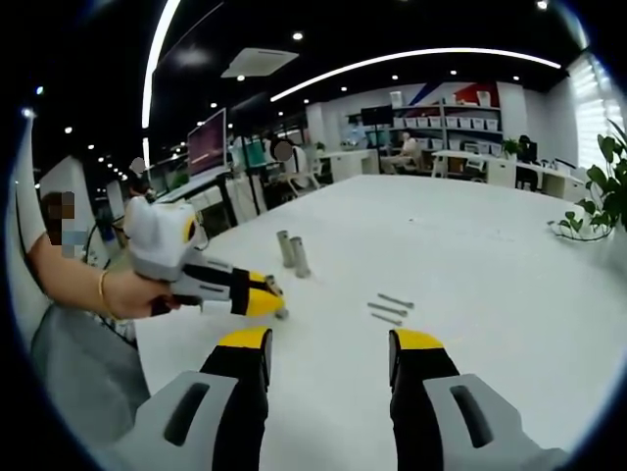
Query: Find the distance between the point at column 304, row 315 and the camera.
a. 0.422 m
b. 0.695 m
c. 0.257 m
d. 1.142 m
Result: c.
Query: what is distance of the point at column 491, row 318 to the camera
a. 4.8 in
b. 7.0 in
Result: b.
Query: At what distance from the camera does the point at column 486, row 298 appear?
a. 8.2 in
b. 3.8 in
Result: a.
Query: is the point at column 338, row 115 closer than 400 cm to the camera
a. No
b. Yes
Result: a.
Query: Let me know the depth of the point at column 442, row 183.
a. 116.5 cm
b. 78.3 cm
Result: b.
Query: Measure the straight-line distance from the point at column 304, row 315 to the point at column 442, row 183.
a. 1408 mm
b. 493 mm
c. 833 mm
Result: c.
